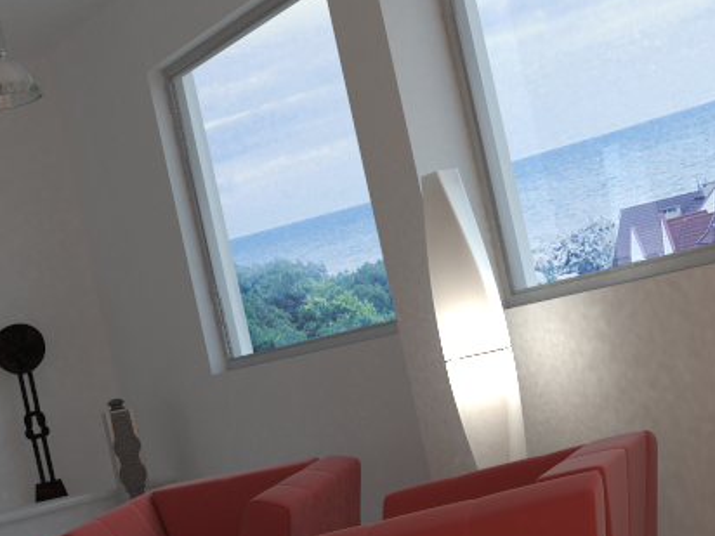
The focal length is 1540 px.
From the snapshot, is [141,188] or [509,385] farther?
[141,188]

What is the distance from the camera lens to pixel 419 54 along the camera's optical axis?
6532 mm

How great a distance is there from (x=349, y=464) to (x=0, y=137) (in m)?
4.39

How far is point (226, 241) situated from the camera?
8.76 meters

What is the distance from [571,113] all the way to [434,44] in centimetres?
81

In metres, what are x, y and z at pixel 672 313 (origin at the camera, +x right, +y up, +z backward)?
(1.13, -0.16, -5.55)

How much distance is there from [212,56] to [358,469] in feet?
9.23

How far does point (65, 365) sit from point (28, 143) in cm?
148

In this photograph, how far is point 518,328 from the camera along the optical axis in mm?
6348

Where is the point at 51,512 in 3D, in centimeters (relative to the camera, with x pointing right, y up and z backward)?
(-185, -148, -921)

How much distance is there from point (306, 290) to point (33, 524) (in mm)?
2448

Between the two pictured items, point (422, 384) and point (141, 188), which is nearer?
point (422, 384)

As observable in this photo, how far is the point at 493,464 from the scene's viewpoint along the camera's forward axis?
234 inches

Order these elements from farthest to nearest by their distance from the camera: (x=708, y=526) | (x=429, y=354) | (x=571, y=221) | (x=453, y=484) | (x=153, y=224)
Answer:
(x=153, y=224) → (x=429, y=354) → (x=571, y=221) → (x=708, y=526) → (x=453, y=484)

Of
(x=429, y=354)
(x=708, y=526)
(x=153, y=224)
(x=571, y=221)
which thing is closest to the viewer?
(x=708, y=526)

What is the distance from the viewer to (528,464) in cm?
494

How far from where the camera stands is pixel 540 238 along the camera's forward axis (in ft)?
20.8

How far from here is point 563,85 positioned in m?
6.07

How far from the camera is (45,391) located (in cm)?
994

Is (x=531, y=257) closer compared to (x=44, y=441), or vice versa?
(x=531, y=257)

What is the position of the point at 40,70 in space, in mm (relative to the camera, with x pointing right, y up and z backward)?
(-2106, 1312, -10267)

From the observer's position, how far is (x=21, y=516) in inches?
357

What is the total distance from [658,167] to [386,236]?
4.72 ft
